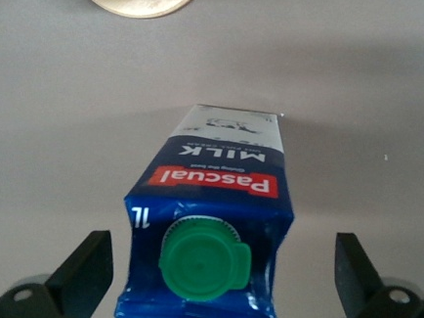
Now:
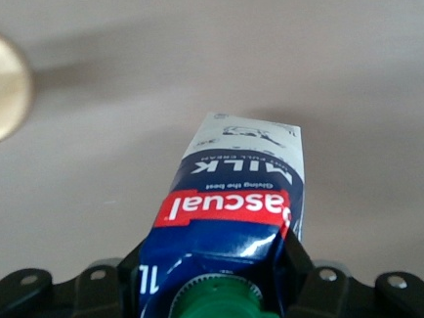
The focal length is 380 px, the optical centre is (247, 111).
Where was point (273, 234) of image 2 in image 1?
moved
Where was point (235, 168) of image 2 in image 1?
moved
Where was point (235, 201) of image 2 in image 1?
moved
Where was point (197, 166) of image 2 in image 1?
moved
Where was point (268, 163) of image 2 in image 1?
moved
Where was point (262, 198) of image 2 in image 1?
moved
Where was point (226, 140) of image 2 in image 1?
moved
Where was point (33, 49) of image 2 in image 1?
out of view
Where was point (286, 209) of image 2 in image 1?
moved
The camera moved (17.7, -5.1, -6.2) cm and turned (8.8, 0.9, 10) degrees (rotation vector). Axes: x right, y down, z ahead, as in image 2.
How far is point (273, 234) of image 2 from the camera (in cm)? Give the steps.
Match in image 1: it moved, so can't triangulate
Depth by eye ~ 12.6 cm
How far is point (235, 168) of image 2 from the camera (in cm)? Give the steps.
Match in image 1: it moved, so can't triangulate
Depth by eye ~ 15.8 cm
